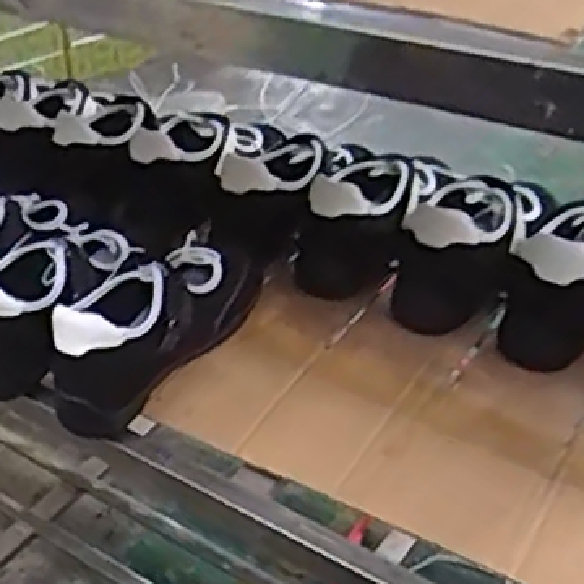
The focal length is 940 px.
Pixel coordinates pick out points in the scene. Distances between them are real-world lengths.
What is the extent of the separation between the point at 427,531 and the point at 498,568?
0.050 metres

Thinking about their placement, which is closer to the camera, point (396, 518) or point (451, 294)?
point (396, 518)

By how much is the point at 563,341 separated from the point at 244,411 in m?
0.273

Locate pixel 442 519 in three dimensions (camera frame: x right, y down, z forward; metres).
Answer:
(0.102, 0.159, 0.671)

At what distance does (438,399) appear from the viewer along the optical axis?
0.757 metres

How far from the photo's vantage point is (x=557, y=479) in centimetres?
69.5

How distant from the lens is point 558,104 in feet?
1.318

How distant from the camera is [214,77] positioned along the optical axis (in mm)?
2847

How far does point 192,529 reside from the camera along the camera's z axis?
3.803ft

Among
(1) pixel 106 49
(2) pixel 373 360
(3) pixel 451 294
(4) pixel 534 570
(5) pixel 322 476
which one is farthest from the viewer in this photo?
(1) pixel 106 49

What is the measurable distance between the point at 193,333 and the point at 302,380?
10.2 centimetres

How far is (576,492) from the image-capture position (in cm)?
68.8

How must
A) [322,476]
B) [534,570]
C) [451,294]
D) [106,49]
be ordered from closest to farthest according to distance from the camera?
[534,570]
[322,476]
[451,294]
[106,49]

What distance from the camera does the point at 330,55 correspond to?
467 mm

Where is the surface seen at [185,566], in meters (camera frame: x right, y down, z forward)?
(-0.138, 0.360, 1.211)

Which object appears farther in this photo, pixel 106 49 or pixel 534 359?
pixel 106 49

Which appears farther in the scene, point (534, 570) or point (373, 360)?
point (373, 360)

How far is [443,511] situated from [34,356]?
356mm

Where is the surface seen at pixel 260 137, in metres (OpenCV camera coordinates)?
(-0.037, -0.172, 1.059)

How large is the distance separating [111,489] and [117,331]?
558mm

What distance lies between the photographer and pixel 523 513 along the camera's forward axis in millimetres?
673

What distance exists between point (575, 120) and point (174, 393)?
46.6 cm

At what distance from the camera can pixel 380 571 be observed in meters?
0.622
